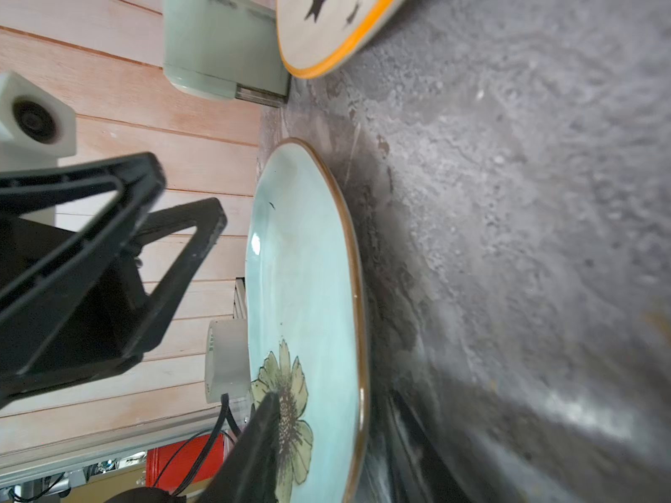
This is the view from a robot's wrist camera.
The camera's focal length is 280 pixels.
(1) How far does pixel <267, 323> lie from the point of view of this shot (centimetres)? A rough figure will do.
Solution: The camera is 22 cm from pixel <267, 323>.
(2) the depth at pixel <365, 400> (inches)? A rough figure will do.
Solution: 4 in or so.
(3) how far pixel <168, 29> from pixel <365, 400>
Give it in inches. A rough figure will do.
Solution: My estimate is 9 in.
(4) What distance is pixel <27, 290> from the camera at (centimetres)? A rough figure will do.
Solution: I'd estimate 8 cm.
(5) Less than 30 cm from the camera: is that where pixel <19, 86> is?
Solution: Yes.
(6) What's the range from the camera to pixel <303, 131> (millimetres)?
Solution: Around 199 mm.
